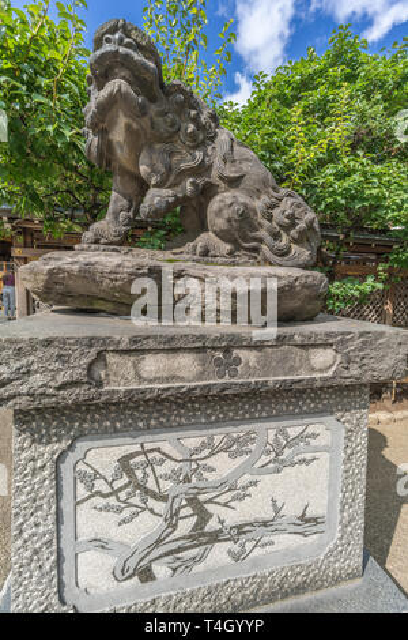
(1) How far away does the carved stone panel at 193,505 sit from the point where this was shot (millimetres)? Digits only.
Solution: 1138
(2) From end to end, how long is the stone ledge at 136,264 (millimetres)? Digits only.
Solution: 980
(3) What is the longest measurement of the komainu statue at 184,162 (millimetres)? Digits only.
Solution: 1139
